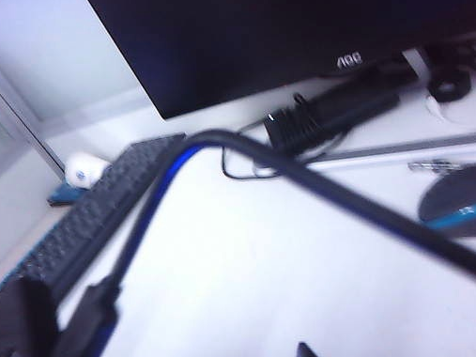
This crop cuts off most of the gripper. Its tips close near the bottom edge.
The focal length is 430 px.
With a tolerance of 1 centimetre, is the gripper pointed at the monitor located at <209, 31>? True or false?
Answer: false
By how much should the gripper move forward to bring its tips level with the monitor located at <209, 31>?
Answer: 42.4 centimetres
